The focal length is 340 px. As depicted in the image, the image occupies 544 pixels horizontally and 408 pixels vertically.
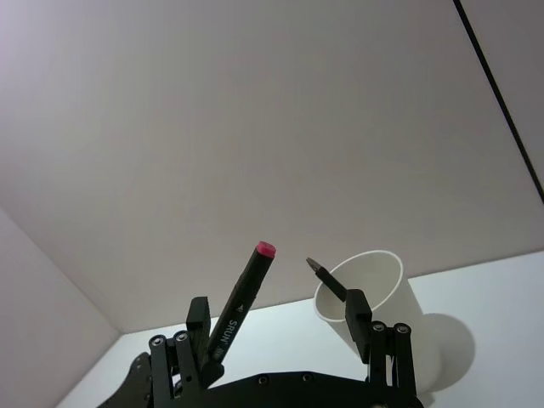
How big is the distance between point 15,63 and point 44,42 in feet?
0.292

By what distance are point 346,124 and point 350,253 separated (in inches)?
7.34

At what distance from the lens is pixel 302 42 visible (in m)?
0.337

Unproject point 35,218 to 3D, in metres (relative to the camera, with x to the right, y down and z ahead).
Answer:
(-0.538, 0.032, 0.762)

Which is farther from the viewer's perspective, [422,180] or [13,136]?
[13,136]

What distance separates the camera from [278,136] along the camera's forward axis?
0.407 metres

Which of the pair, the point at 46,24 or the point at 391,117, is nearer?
the point at 391,117

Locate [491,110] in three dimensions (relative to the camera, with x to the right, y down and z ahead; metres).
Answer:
(0.204, -0.086, 0.304)

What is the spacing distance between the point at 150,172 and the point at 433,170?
0.402m

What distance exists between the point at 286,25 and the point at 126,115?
274 mm

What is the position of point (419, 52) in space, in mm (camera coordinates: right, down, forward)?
(136, -138, 302)

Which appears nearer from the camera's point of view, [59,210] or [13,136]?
[13,136]

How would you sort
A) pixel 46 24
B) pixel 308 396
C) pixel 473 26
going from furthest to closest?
pixel 46 24 → pixel 473 26 → pixel 308 396

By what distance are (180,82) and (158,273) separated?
408mm

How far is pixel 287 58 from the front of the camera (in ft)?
1.152

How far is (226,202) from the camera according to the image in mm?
500

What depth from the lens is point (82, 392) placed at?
0.713m

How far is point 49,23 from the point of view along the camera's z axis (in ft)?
1.468

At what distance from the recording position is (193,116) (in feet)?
1.437

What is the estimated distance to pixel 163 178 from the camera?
0.524m

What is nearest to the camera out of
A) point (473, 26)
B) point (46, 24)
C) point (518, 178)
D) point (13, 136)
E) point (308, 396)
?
point (308, 396)

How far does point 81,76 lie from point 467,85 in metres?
0.488

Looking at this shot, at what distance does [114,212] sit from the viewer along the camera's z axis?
0.622 m
